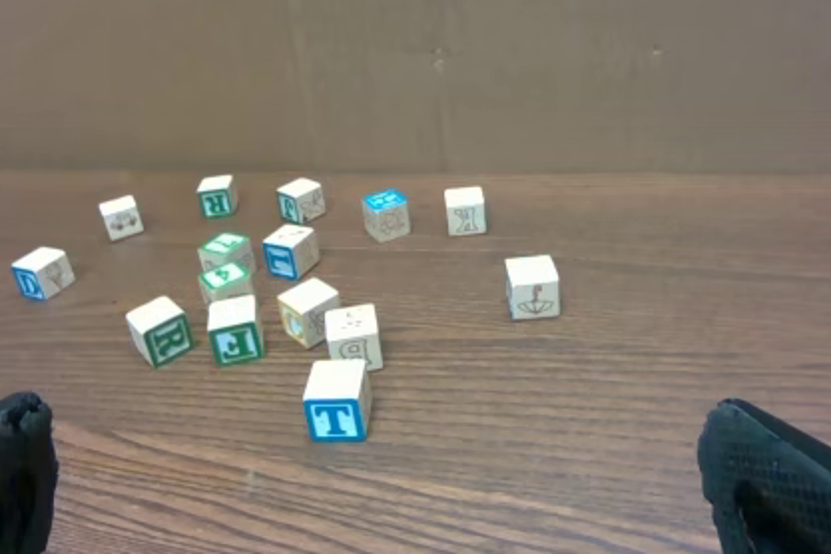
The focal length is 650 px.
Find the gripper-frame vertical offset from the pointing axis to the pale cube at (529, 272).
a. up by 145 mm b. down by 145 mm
b
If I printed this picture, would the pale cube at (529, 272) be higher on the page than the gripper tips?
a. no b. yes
b
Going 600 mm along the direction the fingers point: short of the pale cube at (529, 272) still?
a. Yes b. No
b
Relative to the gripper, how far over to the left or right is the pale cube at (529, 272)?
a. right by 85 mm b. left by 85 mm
a
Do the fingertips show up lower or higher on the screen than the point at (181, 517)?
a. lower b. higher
b
